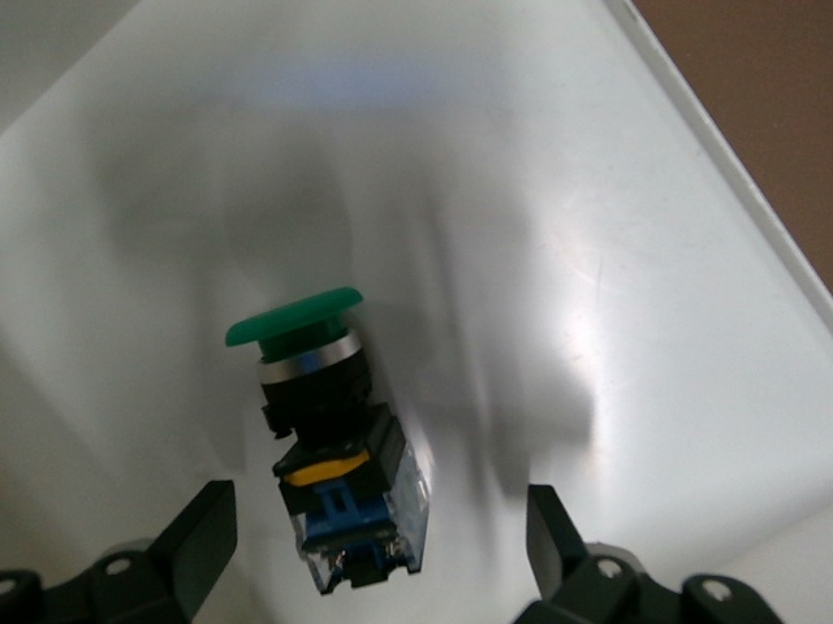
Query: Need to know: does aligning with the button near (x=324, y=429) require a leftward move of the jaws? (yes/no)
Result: Yes
